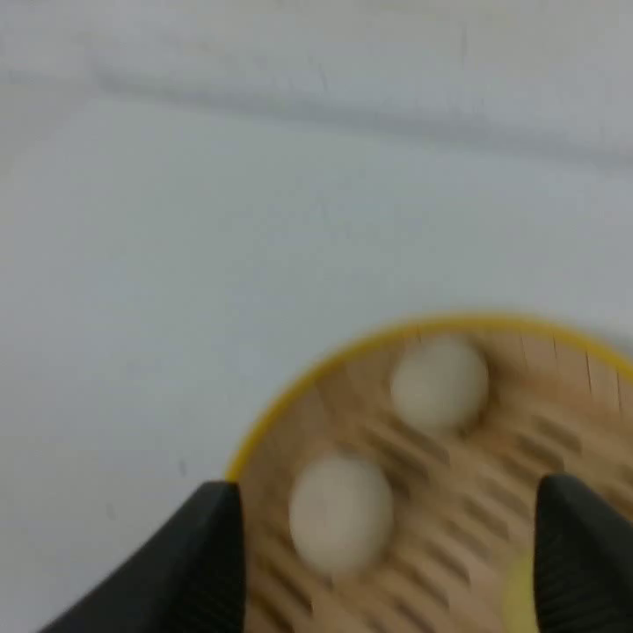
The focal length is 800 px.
the off-white bun near (x=339, y=493) width (real) (millimetres) = 49
camera range to the off-white bun near (x=339, y=493) (millimetres) = 372
direct distance the off-white bun near (x=339, y=493)–the basket near (x=581, y=418) (millimetres) = 133
